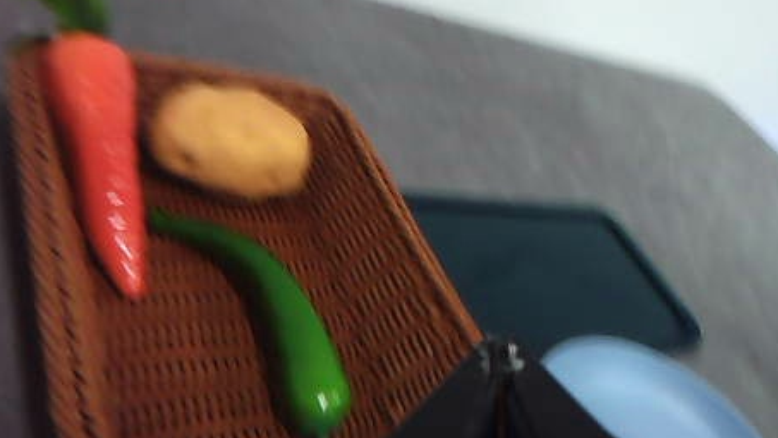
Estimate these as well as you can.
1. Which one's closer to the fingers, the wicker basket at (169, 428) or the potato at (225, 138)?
The wicker basket.
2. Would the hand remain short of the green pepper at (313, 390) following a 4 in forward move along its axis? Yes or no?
Yes.
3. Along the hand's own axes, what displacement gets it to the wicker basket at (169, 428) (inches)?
5.7 in to the left / 5.4 in down / 6.7 in forward.
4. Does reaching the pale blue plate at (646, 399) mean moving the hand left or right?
Right.
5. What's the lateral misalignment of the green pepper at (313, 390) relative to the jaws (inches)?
3.3 in to the left.
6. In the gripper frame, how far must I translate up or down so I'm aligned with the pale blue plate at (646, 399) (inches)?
9.3 in down.
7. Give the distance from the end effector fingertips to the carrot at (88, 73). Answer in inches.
13.9 in.
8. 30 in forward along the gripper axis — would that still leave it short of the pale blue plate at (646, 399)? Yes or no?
No.
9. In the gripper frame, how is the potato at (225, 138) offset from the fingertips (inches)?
6.1 in to the left / 1.8 in down / 12.2 in forward.
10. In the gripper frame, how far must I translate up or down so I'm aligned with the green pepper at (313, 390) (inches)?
5.2 in down.
